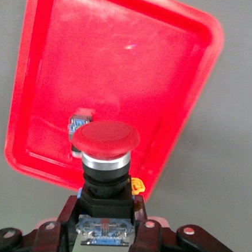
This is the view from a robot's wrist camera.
the surface at 122,15 camera range: 32.7 centimeters
lens-to-tray at 165,78 distance: 35.6 centimeters
camera range to the surface at 118,182: 13.7 centimeters
the surface at 55,111 distance to camera: 38.1 centimeters
farther one between the surface at 40,58 and the surface at 229,239: the surface at 229,239
depth to the surface at 48,192: 44.3 centimeters
